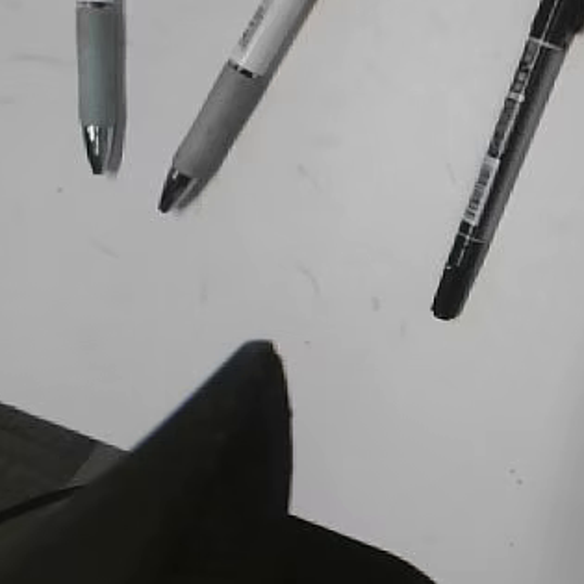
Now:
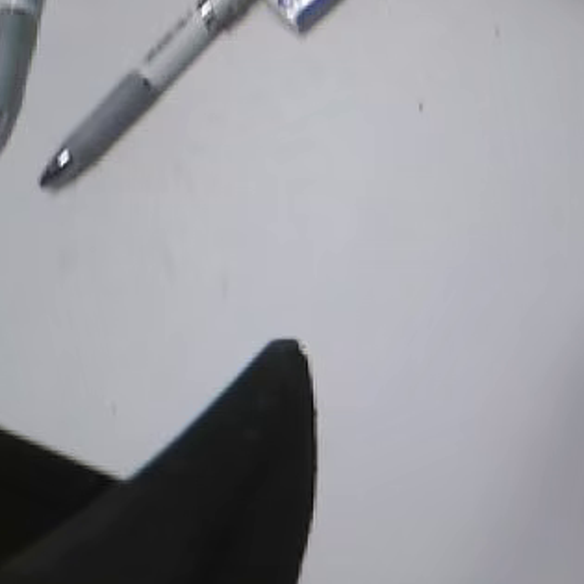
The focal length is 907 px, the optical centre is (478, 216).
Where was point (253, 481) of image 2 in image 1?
on the gripper
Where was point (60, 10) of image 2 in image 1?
out of view
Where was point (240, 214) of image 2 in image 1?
[375, 211]
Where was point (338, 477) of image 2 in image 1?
[524, 498]
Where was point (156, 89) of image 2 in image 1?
[259, 78]
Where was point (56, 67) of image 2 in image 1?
[151, 61]
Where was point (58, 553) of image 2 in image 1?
on the gripper
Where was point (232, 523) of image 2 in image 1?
on the gripper
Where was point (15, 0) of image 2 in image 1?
out of view
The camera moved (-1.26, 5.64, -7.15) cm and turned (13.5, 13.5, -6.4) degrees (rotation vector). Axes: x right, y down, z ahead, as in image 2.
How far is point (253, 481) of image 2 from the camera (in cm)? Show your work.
Same point in image 1: it moves with the camera, so can't triangulate
Depth by eye ≈ 8.9 cm
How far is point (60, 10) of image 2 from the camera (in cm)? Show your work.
Same point in image 1: out of view, so can't triangulate
Depth by eye ≈ 33.9 cm
